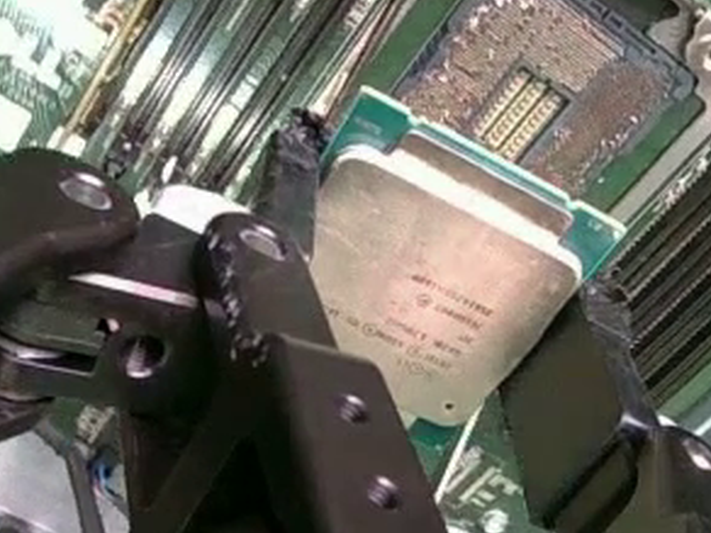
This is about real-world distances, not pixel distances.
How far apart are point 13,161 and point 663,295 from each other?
0.569ft

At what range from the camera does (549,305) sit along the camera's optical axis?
0.147m

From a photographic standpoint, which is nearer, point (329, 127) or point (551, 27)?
point (329, 127)

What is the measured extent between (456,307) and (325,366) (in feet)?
0.196

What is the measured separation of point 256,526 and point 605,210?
165 mm

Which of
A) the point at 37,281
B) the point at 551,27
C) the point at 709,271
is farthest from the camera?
the point at 709,271

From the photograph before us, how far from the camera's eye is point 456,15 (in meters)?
0.202

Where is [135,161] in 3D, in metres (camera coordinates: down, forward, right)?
(-0.023, 0.216, -0.049)

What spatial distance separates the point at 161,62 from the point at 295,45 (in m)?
0.029

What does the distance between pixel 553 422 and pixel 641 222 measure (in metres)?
0.101

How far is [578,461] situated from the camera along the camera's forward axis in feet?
0.426

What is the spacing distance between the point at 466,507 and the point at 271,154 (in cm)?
16.7

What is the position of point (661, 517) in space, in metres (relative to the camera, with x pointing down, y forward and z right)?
(0.028, 0.106, 0.034)

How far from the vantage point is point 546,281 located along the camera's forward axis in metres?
0.145

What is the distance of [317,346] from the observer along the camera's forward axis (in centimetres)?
9.4

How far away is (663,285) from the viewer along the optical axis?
23.4 centimetres

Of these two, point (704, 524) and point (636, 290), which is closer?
point (704, 524)

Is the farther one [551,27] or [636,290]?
[636,290]

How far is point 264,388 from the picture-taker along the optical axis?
88 mm

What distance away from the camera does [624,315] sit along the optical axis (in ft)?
0.496

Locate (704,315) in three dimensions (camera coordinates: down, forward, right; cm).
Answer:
(1.2, 23.8, 8.7)

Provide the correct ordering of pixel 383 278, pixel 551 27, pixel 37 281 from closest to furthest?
pixel 37 281, pixel 383 278, pixel 551 27

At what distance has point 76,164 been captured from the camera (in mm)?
110
